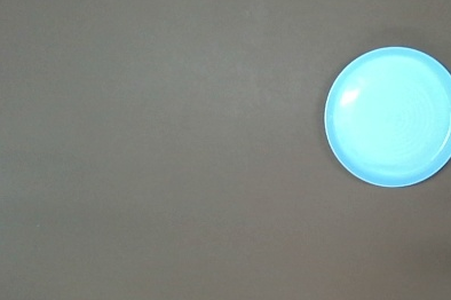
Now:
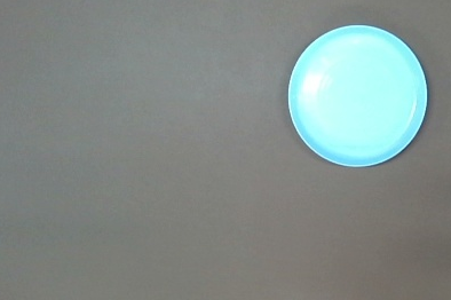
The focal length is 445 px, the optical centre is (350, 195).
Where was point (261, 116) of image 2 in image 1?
[297, 133]
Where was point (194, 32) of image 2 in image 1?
[234, 50]
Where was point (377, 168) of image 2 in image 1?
[410, 189]
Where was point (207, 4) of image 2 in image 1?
[248, 22]
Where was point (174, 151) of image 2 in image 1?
[210, 165]
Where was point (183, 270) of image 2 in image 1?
[214, 282]
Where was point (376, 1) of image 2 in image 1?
[414, 23]
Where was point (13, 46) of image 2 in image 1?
[62, 60]
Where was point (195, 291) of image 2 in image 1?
out of view
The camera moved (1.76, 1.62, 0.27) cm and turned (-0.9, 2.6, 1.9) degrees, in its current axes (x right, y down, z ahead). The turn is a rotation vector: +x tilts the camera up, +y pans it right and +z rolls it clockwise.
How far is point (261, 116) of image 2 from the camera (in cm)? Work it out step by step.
Same point in image 1: (297, 133)
Lens distortion: small
Corrected for the turn = (297, 133) rotated by (0.9, -2.6, -1.9) degrees = (274, 128)
Disparity in x = 274 − 261 = 13 px
Pixels from centre = 274 − 350 = -76 px
Depth = (focal length × move right − pixels from centre × move ahead) / disparity = (445 × 1.76 − (-76) × 0.27) / 13 = (783.2 − (-20.52)) / 13 = 803.72 / 13 = 61.8 cm
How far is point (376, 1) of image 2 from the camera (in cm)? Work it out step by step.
Same point in image 1: (414, 23)
Lens distortion: small
Corrected for the turn = (414, 23) rotated by (0.9, -2.6, -1.9) degrees = (388, 14)
Disparity in y = 14 − 1 = 13 px
Pixels from centre = 14 − 195 = -181 px
Depth = (focal length × move down − pixels from centre × move ahead) / disparity = (445 × 1.62 − (-181) × 0.27) / 13 = (720.9 − (-48.87)) / 13 = 769.77 / 13 = 59.2 cm
